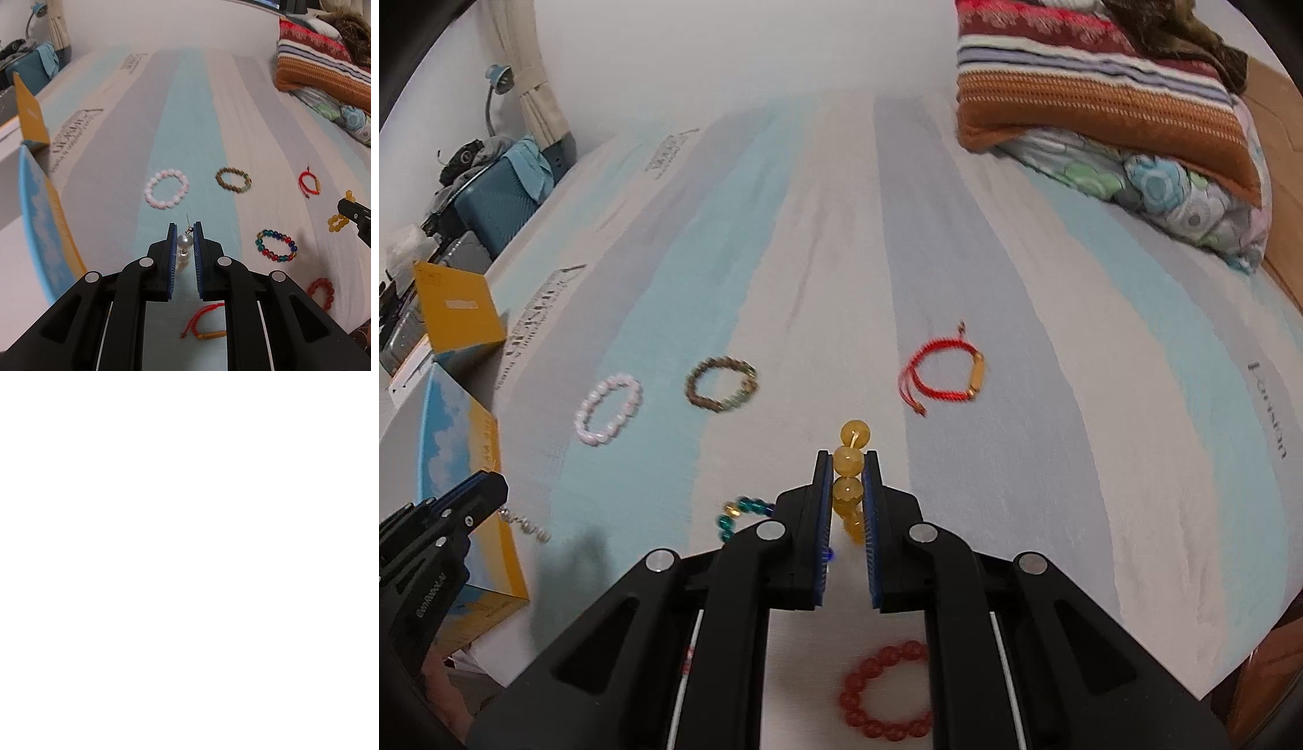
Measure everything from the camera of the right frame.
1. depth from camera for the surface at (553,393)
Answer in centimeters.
28.3 centimeters.
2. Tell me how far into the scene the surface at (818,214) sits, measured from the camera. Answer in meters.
0.449 meters.
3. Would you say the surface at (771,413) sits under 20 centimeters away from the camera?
No.
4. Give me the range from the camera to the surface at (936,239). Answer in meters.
0.400 meters.
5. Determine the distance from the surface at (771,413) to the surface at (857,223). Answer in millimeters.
291 millimeters.
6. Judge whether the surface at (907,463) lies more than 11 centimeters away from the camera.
Yes.
